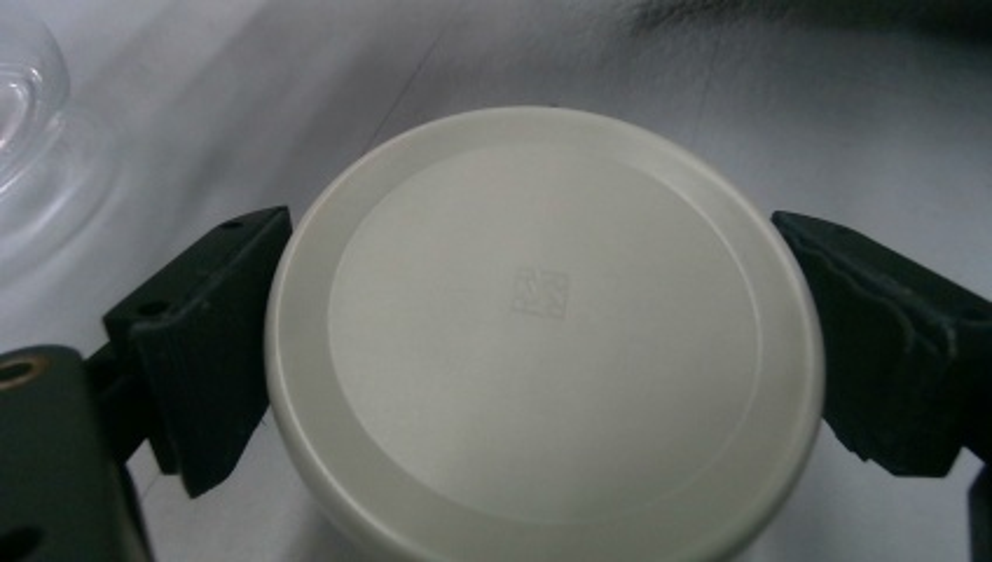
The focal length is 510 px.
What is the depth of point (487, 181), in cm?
8.2
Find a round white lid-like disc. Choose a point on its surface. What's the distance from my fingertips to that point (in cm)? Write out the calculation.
Where the fingertips would meet: pixel (518, 259), depth ≈ 10.8 cm
Round white lid-like disc: pixel (541, 345), depth ≈ 7.1 cm
Ahead = object depth - fingertip depth = 7.1 - 10.8 = -3.7 cm
Right of the fingertips ≈ 0.2 cm
Down from the fingertips ≈ 1.4 cm
Total distance = √(ahead² + right² + down²) = √((-3.7)² + 0.2² + 1.4²) = 4.0 cm
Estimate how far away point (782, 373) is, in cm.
6.9
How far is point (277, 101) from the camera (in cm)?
16.4
